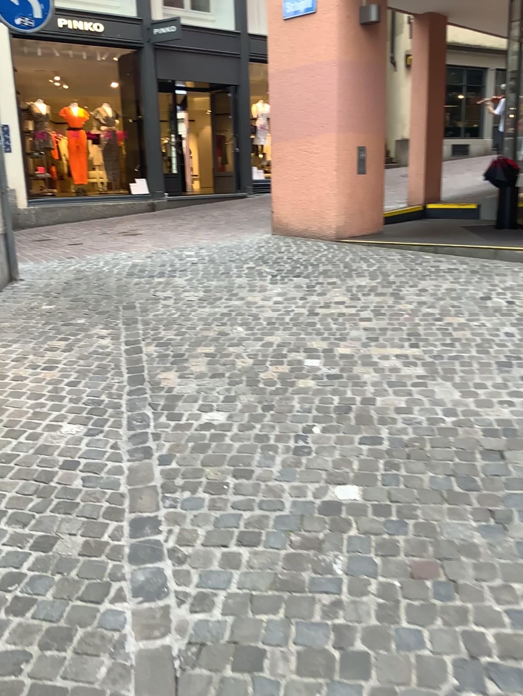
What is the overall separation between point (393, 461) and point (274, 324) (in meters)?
1.93

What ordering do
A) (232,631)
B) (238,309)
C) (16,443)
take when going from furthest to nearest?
(238,309)
(16,443)
(232,631)

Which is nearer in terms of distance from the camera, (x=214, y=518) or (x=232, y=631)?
(x=232, y=631)

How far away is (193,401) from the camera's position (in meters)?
3.38

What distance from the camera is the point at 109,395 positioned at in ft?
11.4

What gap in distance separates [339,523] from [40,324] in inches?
120

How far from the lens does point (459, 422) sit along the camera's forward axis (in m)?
3.00

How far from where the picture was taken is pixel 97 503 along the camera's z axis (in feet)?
8.28

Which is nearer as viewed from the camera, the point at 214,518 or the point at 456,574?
the point at 456,574

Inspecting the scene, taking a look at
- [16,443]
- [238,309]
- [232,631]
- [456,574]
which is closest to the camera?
[232,631]

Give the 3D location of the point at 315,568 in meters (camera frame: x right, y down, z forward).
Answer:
(0.18, 0.73, 2.12)

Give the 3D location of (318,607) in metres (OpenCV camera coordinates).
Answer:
(0.17, 0.79, 1.96)

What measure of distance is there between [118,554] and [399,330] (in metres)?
2.58

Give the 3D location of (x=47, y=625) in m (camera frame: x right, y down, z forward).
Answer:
(-0.64, 0.83, 1.93)

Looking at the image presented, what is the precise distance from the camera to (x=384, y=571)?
6.84 ft

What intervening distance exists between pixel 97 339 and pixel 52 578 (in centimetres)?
238

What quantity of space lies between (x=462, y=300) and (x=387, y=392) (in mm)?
1746

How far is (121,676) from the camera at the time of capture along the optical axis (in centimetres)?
176

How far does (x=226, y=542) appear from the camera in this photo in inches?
90.1

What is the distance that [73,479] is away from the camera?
268 cm

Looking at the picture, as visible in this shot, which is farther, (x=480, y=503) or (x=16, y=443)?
(x=16, y=443)

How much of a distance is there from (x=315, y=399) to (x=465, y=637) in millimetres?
1638

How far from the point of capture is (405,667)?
5.71 ft
